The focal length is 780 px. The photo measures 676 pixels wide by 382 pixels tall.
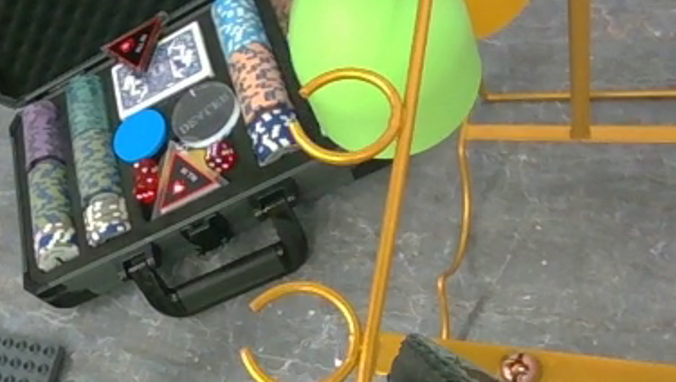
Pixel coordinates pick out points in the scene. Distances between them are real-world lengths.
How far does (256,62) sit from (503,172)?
20.6 centimetres

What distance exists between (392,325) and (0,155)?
0.46 m

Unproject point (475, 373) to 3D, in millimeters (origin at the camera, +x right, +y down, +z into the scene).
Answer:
(20, 28, 124)

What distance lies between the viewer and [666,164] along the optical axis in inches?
22.64

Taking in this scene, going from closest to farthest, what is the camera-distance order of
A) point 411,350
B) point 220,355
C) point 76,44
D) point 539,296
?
1. point 411,350
2. point 539,296
3. point 220,355
4. point 76,44

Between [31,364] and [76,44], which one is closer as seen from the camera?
[31,364]

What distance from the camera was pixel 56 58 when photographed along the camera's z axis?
2.382 feet

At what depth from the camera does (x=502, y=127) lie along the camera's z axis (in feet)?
1.96

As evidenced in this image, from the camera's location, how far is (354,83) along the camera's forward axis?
34.0 cm

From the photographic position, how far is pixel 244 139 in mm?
617

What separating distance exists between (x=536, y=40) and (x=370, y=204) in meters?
0.18

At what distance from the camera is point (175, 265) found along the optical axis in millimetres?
624

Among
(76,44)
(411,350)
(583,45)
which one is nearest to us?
(411,350)

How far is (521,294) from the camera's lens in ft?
1.84

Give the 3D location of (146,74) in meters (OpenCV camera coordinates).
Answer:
(-0.168, -0.103, 0.678)

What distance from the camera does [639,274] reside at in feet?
1.79

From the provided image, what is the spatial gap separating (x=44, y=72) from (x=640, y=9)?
1.652 feet

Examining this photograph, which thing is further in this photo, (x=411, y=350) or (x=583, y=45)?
(x=583, y=45)

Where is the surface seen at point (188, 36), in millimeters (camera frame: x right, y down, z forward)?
(-132, -134, 683)

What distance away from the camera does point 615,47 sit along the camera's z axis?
62.6 cm

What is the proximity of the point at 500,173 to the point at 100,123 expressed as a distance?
0.33m

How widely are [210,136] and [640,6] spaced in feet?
1.08
